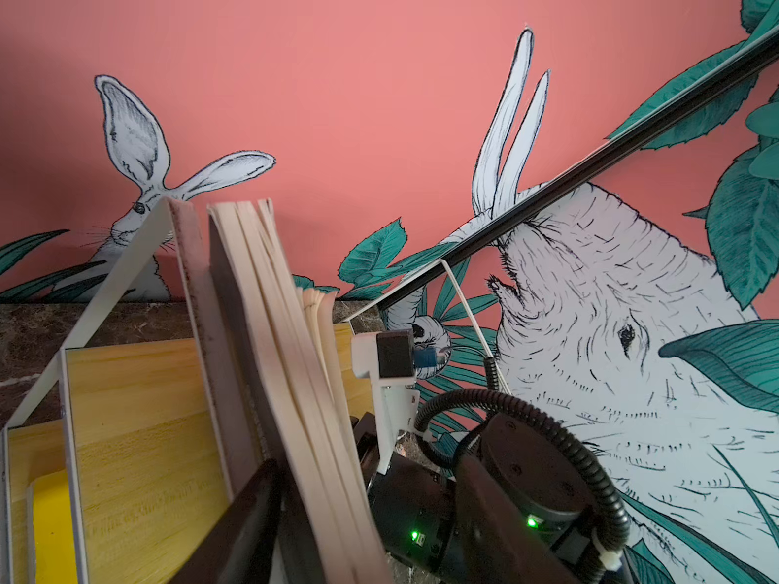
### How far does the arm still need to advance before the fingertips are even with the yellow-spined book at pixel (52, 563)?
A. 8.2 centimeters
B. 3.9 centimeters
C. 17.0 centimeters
A. 8.2 centimeters

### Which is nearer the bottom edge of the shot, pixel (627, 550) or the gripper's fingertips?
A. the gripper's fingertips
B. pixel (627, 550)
B. pixel (627, 550)

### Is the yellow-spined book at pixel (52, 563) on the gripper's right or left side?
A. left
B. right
A. left

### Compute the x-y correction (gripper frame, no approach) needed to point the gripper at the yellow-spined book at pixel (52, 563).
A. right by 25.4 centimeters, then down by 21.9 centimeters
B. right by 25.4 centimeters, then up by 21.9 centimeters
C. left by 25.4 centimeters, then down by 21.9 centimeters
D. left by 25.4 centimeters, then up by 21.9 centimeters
C. left by 25.4 centimeters, then down by 21.9 centimeters

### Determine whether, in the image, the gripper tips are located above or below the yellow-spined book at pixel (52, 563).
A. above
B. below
A. above

